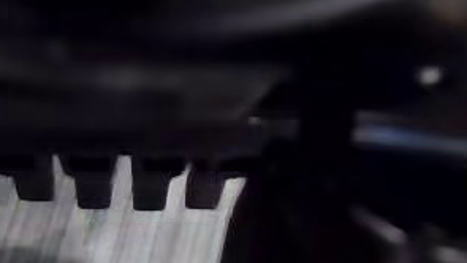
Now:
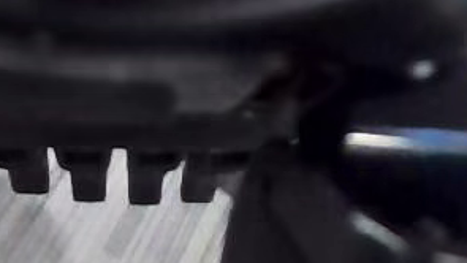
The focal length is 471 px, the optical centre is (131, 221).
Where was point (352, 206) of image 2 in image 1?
on the gripper
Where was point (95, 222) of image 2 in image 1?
out of view
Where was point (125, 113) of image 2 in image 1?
on the gripper
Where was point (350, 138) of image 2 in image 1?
moved
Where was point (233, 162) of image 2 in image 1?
on the gripper
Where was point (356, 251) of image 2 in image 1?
on the gripper
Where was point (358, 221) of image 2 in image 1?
on the gripper
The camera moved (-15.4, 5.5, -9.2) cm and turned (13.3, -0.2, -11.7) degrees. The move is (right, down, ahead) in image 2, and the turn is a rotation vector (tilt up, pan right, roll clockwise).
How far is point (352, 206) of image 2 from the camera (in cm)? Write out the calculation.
Match in image 1: it moves with the camera, so can't triangulate
Depth ≈ 4.6 cm
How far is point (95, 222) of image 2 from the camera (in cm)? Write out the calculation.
Match in image 1: out of view, so can't triangulate
Depth ≈ 69.7 cm
